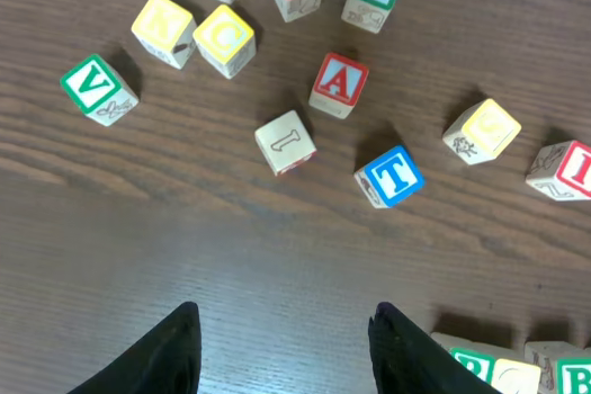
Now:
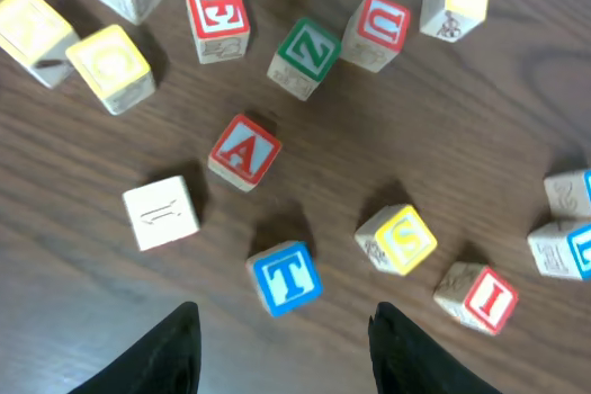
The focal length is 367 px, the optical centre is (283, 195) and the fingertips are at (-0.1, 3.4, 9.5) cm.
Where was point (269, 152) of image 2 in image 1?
[359, 77]
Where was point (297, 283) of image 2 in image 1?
[402, 178]
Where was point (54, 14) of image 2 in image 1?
[178, 8]
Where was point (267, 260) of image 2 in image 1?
[374, 164]
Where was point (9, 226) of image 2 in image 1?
[176, 178]
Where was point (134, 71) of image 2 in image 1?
[243, 37]
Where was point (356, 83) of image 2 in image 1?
[421, 6]
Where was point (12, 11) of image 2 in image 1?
[152, 14]
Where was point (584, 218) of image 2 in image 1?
out of view
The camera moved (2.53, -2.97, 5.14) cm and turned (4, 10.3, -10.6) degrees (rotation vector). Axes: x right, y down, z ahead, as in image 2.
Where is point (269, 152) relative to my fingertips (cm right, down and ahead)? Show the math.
Same point in image 1: (359, 77)
Lens distortion: small
Corrected for the turn = (359, 77) rotated by (-4, -10.3, 10.6) degrees = (309, 116)
Parallax in x = 309 - 269 = 40 px
Pixels from centre = 309 - 283 = 26 px
Depth = (focal length * move right - pixels from centre * move ahead) / parallax = (367 * 2.53 - 26 * 5.14) / 40 = (928.51 - 133.64) / 40 = 794.87 / 40 = 19.9 cm
Right of the camera = (x - centre x) * depth / focal length = (269 - 283) * 19.9 / 367 = -0.8 cm
Down from the camera = (y - centre y) * depth / focal length = (152 - 195) * 19.9 / 367 = -2.3 cm
From the fingertips = (right, down, depth) - fingertips = (-0.8, -2.3, 19.9) - (-0.1, 3.4, 9.5) = (-0.7, -5.7, 10.4) cm
Between the fingers? no
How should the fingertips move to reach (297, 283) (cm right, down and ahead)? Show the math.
Same point in image 1: (402, 178)
Lens distortion: small
Corrected for the turn = (402, 178) rotated by (-4, -10.3, 10.6) degrees = (332, 219)
Parallax in y = 219 - 283 = -64 px
Pixels from centre = 219 - 195 = 24 px
Depth = (focal length * move down - pixels from centre * move ahead) / parallax = (367 * (-2.97) - 24 * 5.14) / (-64) = (-1089.99 - 123.36) / (-64) = -1213.35 / (-64) = 19.0 cm
Right of the camera = (x - centre x) * depth / focal length = (297 - 283) * 19.0 / 367 = 0.7 cm
Down from the camera = (y - centre y) * depth / focal length = (283 - 195) * 19.0 / 367 = 4.6 cm
From the fingertips = (right, down, depth) - fingertips = (0.7, 4.6, 19.0) - (-0.1, 3.4, 9.5) = (0.8, 1.2, 9.5) cm
Between the fingers? no
